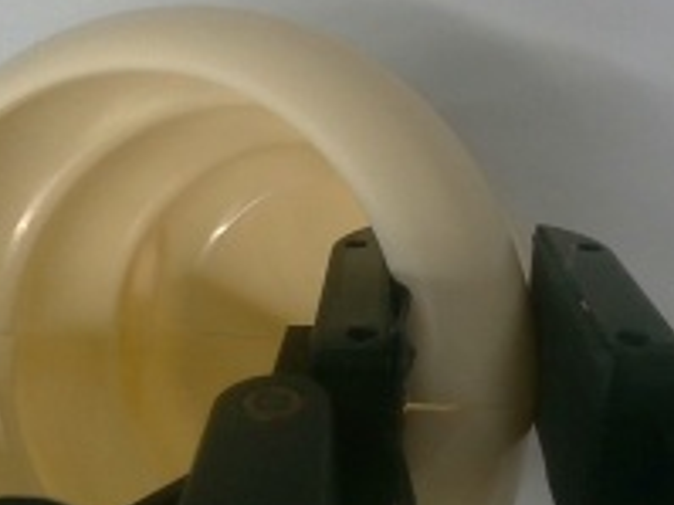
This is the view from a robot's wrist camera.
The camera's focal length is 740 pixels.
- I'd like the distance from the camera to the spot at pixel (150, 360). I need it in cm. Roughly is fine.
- 14 centimetres.
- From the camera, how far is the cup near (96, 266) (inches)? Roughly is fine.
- 5 inches.
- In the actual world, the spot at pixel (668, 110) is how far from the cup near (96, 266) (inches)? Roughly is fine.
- 5 inches.
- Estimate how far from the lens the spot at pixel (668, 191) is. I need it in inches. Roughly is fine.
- 7 inches.
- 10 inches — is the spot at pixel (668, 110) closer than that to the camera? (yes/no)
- Yes.
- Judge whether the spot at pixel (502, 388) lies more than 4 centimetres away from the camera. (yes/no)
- Yes.
